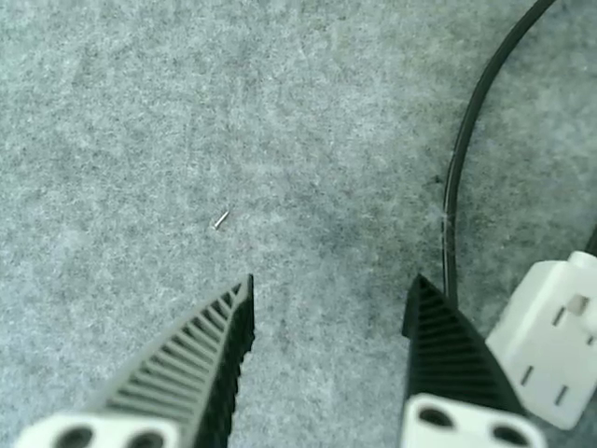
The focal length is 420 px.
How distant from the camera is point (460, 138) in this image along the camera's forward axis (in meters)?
0.159

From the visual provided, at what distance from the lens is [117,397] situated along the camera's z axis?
78mm

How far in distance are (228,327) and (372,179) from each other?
0.297ft

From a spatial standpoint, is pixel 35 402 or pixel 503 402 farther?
pixel 35 402

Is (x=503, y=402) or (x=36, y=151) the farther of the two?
(x=36, y=151)

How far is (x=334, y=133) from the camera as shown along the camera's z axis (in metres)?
0.169

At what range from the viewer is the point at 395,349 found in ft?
0.523

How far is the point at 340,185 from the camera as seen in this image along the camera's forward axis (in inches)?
6.57

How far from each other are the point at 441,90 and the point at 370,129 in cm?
3.1

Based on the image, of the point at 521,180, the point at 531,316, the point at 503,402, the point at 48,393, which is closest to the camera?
the point at 503,402

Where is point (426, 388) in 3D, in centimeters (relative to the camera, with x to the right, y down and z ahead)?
(2.5, 3.2, 8.1)

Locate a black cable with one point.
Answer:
(461, 158)

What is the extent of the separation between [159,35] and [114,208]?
0.253 ft

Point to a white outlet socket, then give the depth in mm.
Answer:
[550,347], 134 mm

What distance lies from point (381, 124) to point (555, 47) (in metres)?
0.070

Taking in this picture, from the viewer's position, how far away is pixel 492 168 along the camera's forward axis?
0.159 m

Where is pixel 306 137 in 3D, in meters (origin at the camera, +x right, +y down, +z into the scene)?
(0.004, -0.035, 0.170)

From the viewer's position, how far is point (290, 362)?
16.5 centimetres

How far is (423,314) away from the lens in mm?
104
